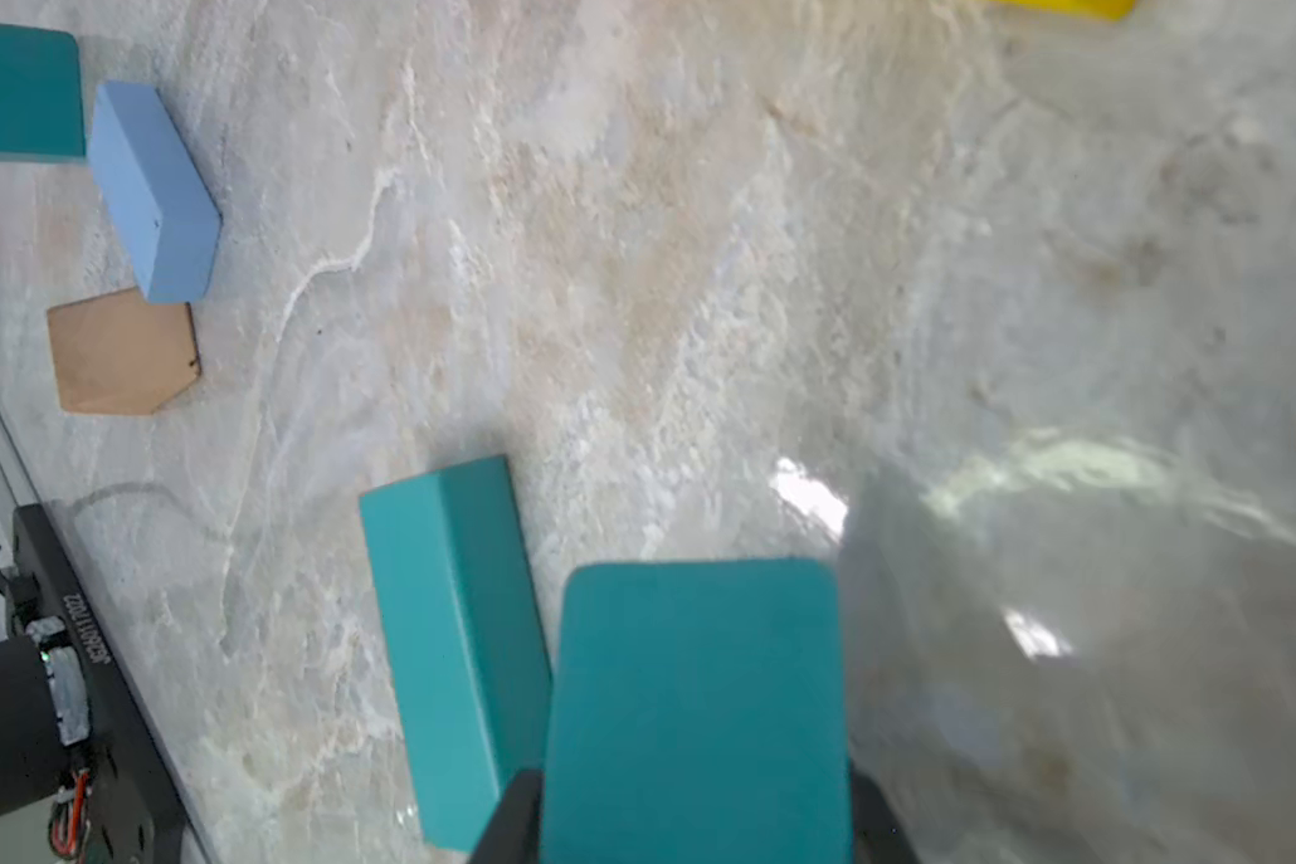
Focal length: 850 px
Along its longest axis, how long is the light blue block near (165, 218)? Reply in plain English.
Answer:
It's about 0.064 metres long.
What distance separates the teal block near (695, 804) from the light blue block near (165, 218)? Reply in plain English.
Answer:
That's roughly 0.206 metres.
